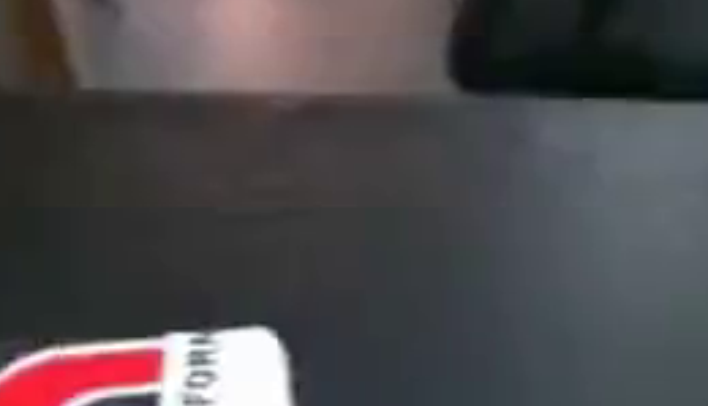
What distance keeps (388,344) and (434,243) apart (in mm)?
82

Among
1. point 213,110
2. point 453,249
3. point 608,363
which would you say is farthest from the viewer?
point 213,110

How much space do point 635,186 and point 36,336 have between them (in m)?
0.311

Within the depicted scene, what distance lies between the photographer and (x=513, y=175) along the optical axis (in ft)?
1.622

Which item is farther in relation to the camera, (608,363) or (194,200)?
(194,200)

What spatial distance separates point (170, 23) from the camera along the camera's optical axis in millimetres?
3366

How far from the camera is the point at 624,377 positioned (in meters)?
0.348

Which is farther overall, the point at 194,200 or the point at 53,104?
the point at 53,104

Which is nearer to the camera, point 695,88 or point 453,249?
point 453,249

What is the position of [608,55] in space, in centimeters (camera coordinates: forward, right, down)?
(154.8, 42.6, -24.1)

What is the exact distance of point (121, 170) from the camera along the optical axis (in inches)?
21.02

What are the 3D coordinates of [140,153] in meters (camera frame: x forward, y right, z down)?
(0.551, -0.131, -0.029)

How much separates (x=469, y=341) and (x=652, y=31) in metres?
1.336

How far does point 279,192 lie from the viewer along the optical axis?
0.497 metres

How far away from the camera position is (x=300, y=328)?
0.388m

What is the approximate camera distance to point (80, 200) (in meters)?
0.506

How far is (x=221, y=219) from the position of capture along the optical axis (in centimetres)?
47.7

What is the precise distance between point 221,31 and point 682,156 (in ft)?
9.493

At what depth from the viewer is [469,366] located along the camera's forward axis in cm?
35.9

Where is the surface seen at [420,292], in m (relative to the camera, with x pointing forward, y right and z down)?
(0.405, 0.030, 0.041)

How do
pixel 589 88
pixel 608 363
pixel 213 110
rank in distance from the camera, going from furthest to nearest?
1. pixel 589 88
2. pixel 213 110
3. pixel 608 363

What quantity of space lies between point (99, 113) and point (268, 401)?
34.7cm

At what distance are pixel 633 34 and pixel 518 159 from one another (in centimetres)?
114.2
